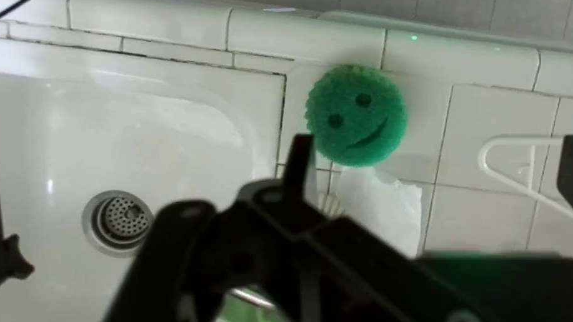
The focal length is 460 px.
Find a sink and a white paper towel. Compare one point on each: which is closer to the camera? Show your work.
Sink: at (139, 123), depth ≈ 66.5 cm
White paper towel: at (382, 208), depth ≈ 45.6 cm
Compare the depths: 45.6 < 66.5
Answer: white paper towel
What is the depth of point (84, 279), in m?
0.720
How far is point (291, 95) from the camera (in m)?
0.462
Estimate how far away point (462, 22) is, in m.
1.325
